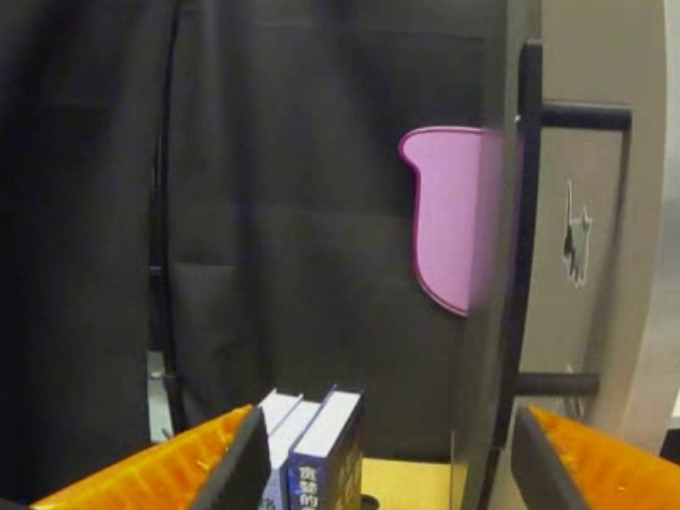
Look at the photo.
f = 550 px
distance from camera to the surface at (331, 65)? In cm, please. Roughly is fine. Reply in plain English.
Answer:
Somewhere near 66 centimeters.
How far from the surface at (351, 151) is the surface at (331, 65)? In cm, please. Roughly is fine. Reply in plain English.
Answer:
About 13 centimeters apart.
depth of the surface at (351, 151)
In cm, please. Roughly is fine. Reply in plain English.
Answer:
It's 68 centimeters away.
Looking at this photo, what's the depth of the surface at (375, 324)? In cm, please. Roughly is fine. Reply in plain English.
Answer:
It's about 74 centimeters away.
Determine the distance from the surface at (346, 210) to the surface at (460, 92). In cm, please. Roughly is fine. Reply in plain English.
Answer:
roughly 23 centimeters
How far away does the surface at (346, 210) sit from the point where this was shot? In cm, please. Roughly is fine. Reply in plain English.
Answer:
70 centimeters.
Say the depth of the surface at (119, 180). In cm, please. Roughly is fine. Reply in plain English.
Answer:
61 centimeters.
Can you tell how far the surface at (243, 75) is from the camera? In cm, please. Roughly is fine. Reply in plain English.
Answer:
Approximately 67 centimeters.
